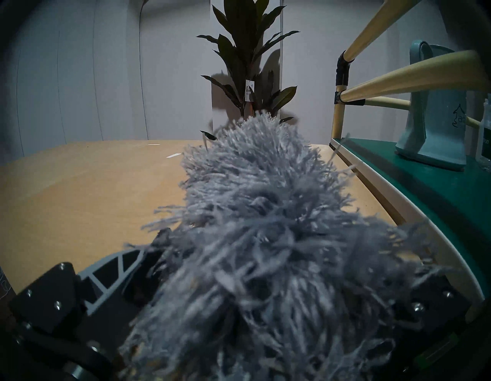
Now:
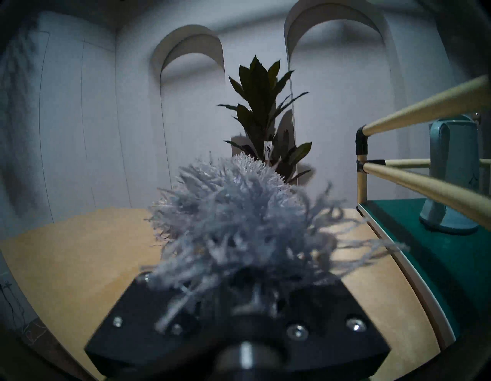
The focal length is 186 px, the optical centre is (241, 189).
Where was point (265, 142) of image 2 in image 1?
[247, 81]
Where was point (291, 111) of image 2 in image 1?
[278, 51]
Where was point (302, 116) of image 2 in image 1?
[290, 58]
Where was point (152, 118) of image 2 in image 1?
[127, 54]
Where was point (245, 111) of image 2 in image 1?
[228, 46]
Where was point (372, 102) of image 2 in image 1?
[365, 55]
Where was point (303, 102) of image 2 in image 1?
[293, 42]
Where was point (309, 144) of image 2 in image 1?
[294, 88]
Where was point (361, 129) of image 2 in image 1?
[342, 54]
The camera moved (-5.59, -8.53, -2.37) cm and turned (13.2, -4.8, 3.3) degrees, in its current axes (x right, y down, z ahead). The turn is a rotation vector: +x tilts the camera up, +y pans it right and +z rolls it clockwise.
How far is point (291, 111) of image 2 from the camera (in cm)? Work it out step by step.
In image 1: (278, 51)
Lens distortion: too large to triangulate
Depth by eye ≈ 130.2 cm
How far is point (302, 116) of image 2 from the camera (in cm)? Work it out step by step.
In image 1: (290, 58)
Lens distortion: too large to triangulate
Depth by eye ≈ 146.7 cm
